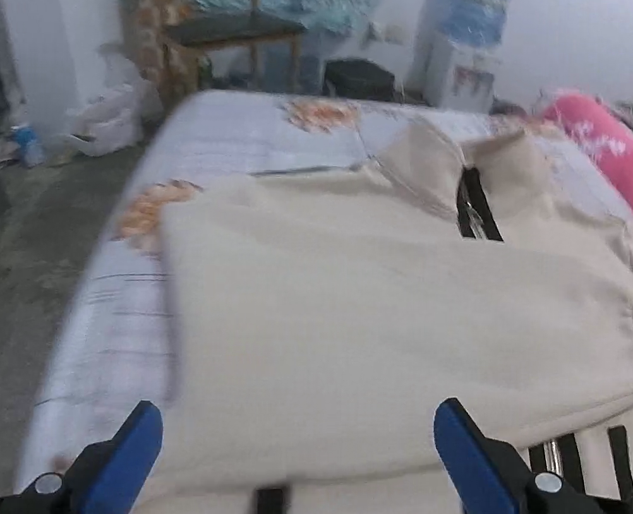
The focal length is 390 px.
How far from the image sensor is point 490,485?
0.221ft

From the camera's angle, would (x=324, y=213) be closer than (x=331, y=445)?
No

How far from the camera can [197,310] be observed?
8.16 inches

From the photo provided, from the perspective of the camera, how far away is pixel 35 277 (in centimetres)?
82.7

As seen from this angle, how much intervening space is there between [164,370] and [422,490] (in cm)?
15.2

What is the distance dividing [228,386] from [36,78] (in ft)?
5.230

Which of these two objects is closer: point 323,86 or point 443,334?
point 443,334

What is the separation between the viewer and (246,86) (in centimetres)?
162.3

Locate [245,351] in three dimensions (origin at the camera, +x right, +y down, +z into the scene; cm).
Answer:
(-3.6, 4.7, 19.0)

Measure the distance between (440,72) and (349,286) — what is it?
169.1 centimetres

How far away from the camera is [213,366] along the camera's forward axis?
0.182 metres

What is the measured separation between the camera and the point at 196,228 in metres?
0.257

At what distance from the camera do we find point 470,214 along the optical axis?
32.1 cm

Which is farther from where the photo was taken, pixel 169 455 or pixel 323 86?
pixel 323 86

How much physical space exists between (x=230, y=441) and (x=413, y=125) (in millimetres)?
289

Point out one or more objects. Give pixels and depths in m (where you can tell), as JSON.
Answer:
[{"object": "water dispenser", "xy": [467, 40]}, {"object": "floral sheet", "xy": [120, 305], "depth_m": 0.229}, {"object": "wooden chair", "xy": [232, 33], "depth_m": 1.002}]

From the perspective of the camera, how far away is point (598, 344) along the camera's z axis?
0.733 ft

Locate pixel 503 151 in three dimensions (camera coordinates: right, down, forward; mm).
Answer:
(178, -105, 334)
